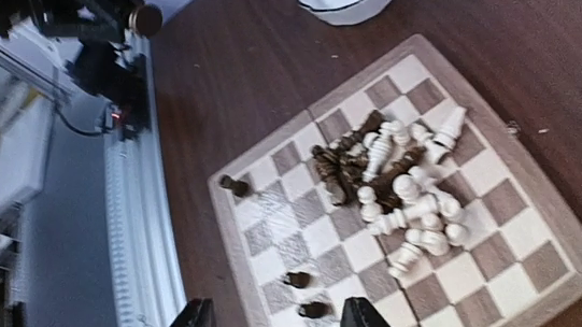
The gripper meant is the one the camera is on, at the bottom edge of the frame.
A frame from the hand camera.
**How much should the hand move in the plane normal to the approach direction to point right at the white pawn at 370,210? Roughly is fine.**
It's 7 cm right and 9 cm down in the gripper's frame.

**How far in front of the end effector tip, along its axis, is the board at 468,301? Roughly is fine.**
The board is 9 cm ahead.

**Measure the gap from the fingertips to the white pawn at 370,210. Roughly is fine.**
About 20 cm from the white pawn at 370,210.

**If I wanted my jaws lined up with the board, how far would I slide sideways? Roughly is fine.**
About 14 cm right.

